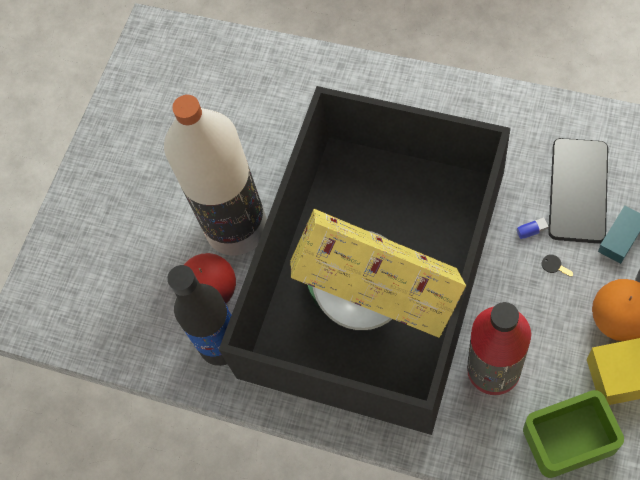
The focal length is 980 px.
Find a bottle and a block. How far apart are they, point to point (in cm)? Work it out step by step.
Bottle: at (498, 349), depth ≈ 108.7 cm
Block: at (621, 235), depth ≈ 127.1 cm
Offset in the image plane ≈ 23.1 cm
Depth offset = 127.1 - 108.7 = 18.4 cm
Straight-line distance = √(offset in the image plane² + depth offset²) = √(23.1² + 18.4²) = 29.5 cm
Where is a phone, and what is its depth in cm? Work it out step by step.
Location: (578, 190)
Edges: (551, 189), (606, 192)
Apparent size = √((606 - 551)² + (192 - 189)²) = 55 px
Physical size ≈ 7.2 cm
Distance from the camera = focal length × physical size / apparent size = 980 × 7.2 / 55 = 128.3 cm
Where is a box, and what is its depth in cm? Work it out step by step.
Location: (376, 273)
Edges: (299, 241), (455, 306)
Apparent size = √((455 - 299)² + (306 - 241)²) = 169 px
Physical size ≈ 19.7 cm
Distance from the camera = focal length × physical size / apparent size = 980 × 19.7 / 169 = 114.2 cm
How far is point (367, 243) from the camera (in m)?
1.12
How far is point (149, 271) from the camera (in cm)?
134.3
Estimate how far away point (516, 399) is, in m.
1.22
